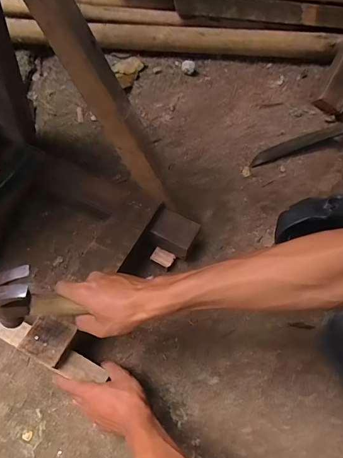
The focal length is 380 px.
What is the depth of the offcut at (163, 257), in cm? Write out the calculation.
Edge pixels: (152, 252), (173, 263)
Real size ≈ 4.3 cm
Apparent size = √((173 - 152)² + (263 - 252)²) = 24 px
Distance = focal length × real size / apparent size = 380 × 4.3 / 24 = 68.1 cm
